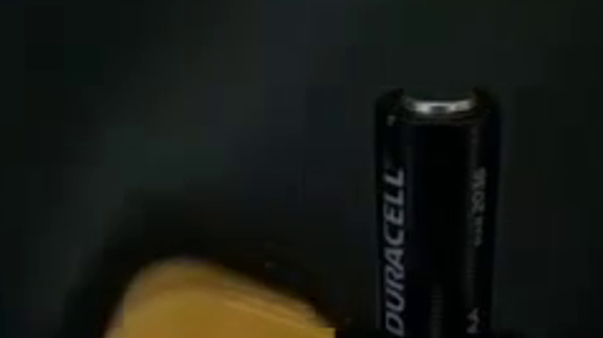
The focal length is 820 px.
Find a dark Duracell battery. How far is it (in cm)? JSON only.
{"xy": [437, 129], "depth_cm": 8.8}
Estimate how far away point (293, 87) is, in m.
0.323
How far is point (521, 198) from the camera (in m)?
0.366
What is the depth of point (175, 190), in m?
0.324
